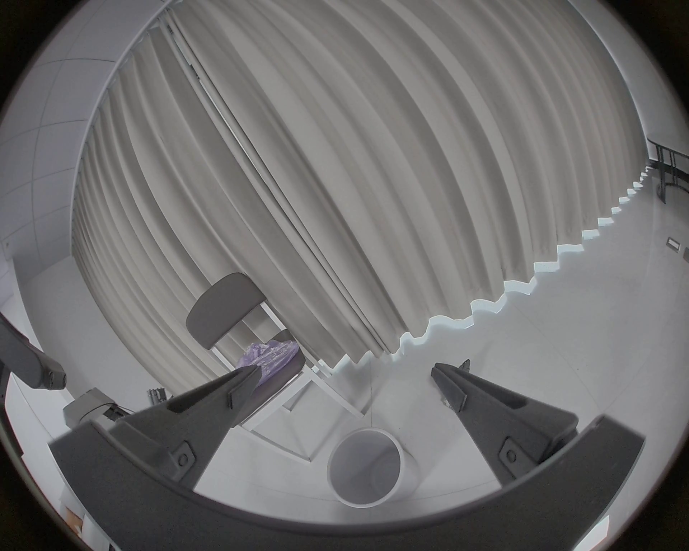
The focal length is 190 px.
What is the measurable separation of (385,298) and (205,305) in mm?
853

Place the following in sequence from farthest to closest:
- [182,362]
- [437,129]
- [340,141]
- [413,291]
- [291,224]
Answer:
[182,362], [413,291], [291,224], [340,141], [437,129]

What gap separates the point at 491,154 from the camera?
1.504ft

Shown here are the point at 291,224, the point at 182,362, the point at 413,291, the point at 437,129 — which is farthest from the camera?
the point at 182,362

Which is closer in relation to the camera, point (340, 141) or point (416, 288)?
point (340, 141)

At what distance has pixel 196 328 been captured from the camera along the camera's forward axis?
70.7 cm

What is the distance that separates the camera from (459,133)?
0.468 meters

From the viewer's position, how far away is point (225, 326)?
29.79 inches

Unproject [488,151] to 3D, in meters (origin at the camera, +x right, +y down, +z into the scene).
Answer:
(0.495, -0.426, 0.459)

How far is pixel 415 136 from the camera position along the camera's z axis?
510 millimetres

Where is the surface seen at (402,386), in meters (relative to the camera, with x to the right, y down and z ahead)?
(0.264, 0.501, 0.743)

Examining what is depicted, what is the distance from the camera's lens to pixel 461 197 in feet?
1.865

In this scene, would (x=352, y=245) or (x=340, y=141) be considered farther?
(x=352, y=245)

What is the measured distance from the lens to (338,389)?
0.932 metres

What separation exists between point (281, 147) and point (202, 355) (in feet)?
5.377

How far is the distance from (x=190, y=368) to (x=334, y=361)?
156.3 centimetres

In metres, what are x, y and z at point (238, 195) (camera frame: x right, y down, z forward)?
(-0.437, -0.333, 0.667)

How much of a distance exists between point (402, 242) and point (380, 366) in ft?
2.123

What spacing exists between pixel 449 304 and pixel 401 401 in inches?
19.21

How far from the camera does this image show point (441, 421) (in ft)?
1.697

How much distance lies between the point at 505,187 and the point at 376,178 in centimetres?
48.3

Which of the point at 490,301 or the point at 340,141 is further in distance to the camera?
the point at 490,301

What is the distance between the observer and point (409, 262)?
2.543 feet
